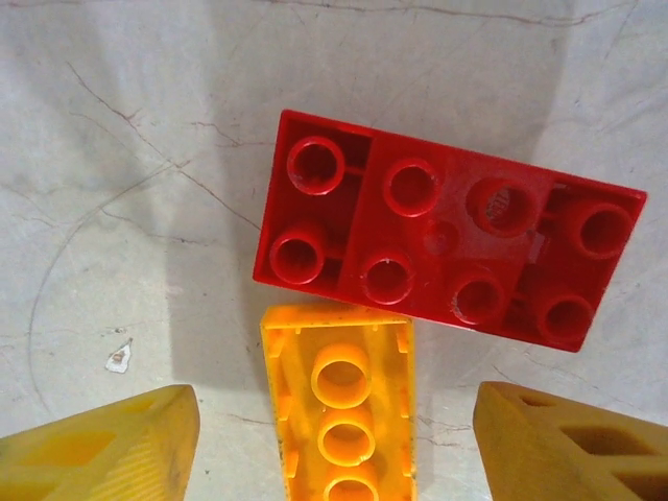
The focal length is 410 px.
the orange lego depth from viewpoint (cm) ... 9.1
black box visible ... No
